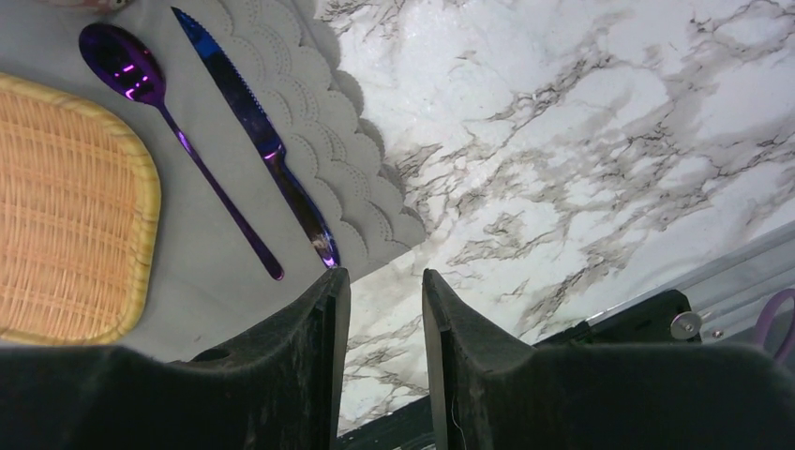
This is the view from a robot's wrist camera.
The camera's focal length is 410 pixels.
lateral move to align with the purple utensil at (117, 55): 174 mm to the left
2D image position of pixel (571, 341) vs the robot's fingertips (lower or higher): lower
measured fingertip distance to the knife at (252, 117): 201 mm
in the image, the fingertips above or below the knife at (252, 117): below
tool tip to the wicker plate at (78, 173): 273 mm
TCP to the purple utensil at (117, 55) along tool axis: 167 mm
